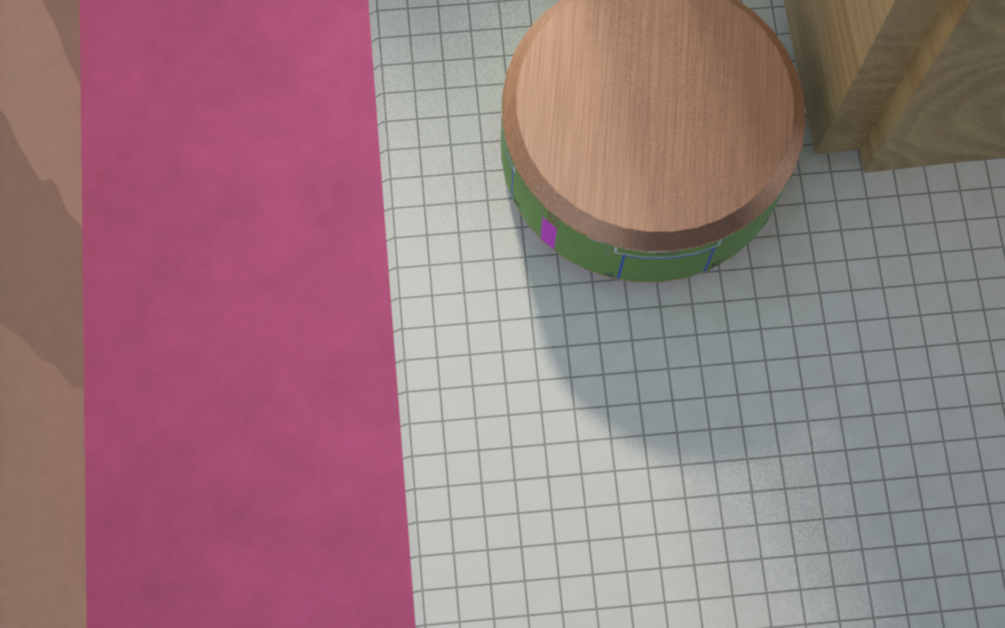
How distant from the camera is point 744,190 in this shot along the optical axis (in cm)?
41.0

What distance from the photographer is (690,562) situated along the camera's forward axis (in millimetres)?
414

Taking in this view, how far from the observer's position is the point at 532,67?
420mm

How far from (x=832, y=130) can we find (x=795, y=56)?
36 mm

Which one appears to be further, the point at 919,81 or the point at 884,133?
the point at 884,133

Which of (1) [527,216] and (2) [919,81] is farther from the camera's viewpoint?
(1) [527,216]

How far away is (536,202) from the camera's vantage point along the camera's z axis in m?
0.416

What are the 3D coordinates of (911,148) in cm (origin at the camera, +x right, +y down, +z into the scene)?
(11.8, -4.8, 43.6)

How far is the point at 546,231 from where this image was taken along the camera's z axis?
0.427m

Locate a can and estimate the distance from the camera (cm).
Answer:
[649,133], 41.4 cm

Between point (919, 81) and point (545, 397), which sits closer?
point (919, 81)

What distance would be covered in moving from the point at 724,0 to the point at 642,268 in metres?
0.080

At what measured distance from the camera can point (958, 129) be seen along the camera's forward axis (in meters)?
0.426

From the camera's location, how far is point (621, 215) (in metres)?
0.407

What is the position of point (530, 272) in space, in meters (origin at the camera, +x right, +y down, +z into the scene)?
(0.008, -0.012, 0.439)

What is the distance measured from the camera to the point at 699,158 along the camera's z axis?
0.412 metres

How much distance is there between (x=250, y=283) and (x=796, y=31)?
97.3cm

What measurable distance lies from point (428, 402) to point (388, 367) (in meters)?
0.925
